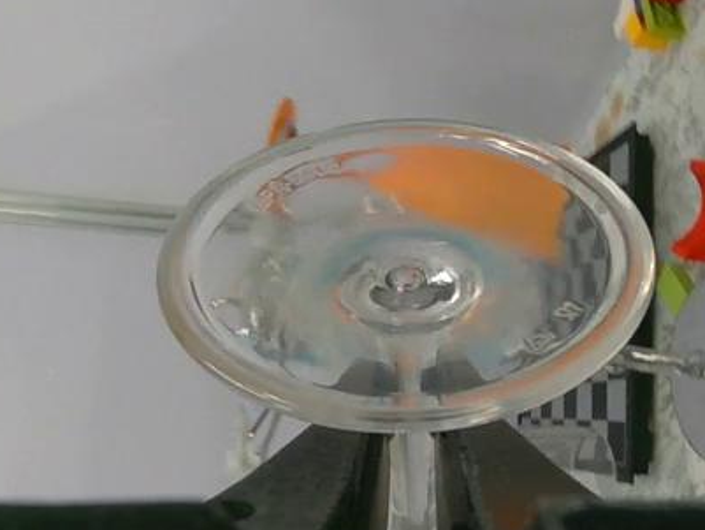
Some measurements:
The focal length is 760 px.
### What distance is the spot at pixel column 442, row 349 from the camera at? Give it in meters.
The z-distance from the camera to the spot at pixel column 442, row 349 is 0.112 meters.

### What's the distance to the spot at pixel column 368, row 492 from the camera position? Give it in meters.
The depth of the spot at pixel column 368, row 492 is 0.082 meters.

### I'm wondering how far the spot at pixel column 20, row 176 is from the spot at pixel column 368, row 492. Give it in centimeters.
Measured point to point, the spot at pixel column 368, row 492 and the spot at pixel column 20, row 176 are 98.9 centimeters apart.

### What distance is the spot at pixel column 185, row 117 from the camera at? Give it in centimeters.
The spot at pixel column 185, row 117 lies at roughly 87.7 centimeters from the camera.

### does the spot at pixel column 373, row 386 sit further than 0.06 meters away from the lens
Yes

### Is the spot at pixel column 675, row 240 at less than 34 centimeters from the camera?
No

